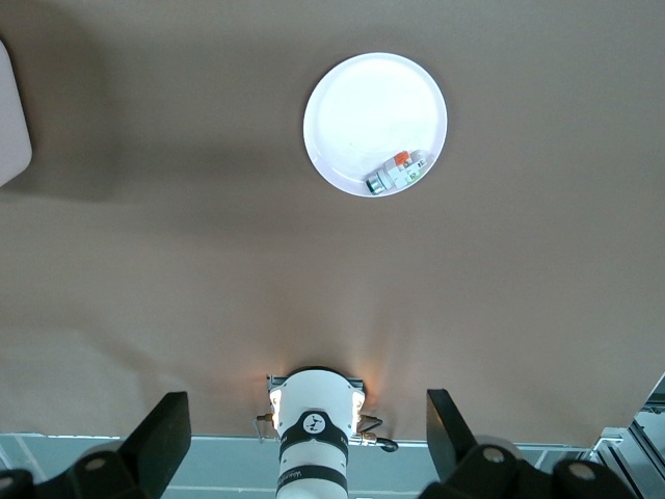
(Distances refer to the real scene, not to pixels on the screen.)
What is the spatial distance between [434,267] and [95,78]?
54.4 centimetres

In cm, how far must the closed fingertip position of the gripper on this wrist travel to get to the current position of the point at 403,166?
41.0

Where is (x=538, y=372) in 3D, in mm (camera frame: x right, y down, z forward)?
(397, 236, 776)

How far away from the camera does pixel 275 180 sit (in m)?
0.573

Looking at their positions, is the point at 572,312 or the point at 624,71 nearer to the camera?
the point at 624,71

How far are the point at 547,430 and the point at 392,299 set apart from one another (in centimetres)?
51.8

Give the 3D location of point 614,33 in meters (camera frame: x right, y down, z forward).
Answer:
(0.331, -0.257, 0.472)

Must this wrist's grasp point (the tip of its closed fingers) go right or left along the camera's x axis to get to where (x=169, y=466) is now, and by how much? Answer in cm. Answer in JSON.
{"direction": "left", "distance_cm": 4.4}

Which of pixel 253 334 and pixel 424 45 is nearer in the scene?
pixel 424 45

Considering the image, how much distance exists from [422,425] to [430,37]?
747mm

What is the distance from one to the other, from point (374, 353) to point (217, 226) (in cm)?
37.0

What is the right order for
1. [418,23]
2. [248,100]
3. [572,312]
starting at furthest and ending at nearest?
[572,312]
[248,100]
[418,23]

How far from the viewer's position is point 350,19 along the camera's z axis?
467mm

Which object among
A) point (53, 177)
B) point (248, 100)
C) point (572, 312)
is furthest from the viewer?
point (572, 312)

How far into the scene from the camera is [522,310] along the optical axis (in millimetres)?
695

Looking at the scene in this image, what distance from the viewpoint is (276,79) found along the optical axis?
0.503m

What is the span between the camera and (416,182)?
1.880ft

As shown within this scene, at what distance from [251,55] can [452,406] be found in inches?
18.92

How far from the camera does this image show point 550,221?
1.980 ft

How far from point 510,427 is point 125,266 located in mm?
837

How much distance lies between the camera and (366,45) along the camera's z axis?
481 mm

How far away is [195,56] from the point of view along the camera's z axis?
0.489 metres

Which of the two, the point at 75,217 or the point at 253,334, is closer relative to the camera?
the point at 75,217

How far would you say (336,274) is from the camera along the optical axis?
658 millimetres

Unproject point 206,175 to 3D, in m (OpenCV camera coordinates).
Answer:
(-0.182, -0.108, 0.569)

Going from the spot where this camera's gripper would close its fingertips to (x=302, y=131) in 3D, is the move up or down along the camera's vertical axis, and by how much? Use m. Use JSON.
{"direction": "up", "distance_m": 0.219}

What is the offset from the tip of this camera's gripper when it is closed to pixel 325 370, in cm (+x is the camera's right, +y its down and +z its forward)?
(-0.7, 16.9, 60.6)
